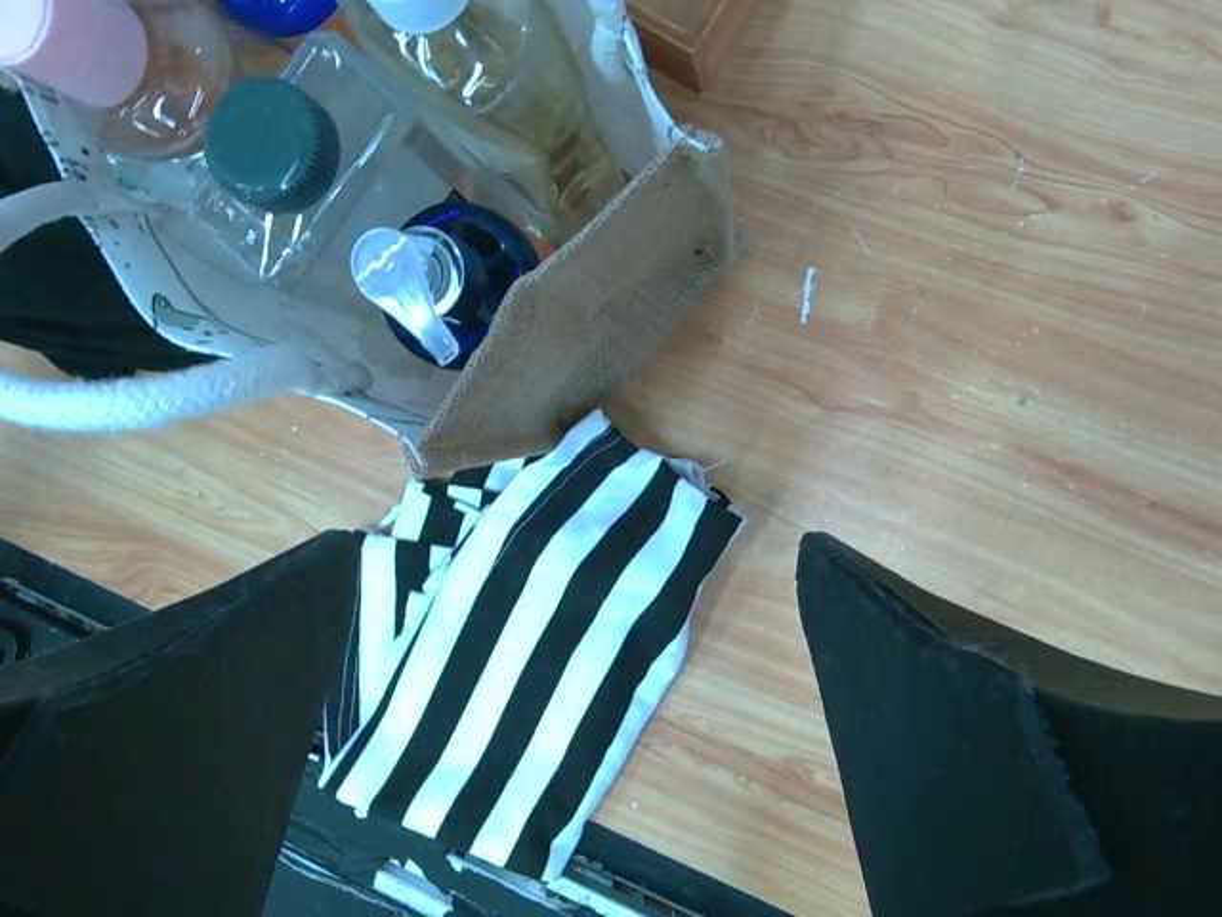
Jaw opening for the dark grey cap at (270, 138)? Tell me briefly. Just about 0.037 meters.
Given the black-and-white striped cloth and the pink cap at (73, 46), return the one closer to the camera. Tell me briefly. That would be the pink cap.
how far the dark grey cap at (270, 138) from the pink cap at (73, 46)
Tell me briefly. Just about 0.056 meters.
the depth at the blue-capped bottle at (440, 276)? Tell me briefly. 0.215 meters or so.
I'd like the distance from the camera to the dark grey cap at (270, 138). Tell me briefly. Around 0.203 meters.
